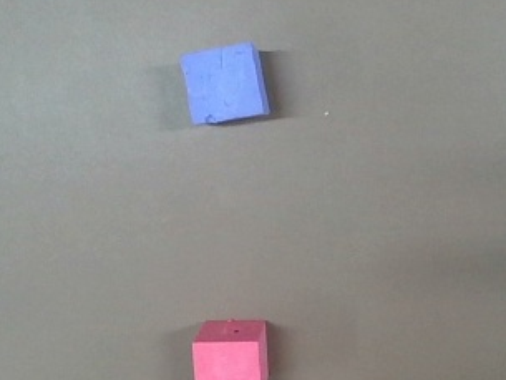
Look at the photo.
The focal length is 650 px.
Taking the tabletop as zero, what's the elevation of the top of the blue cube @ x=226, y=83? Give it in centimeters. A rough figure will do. 6
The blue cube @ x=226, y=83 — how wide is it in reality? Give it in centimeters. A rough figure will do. 6
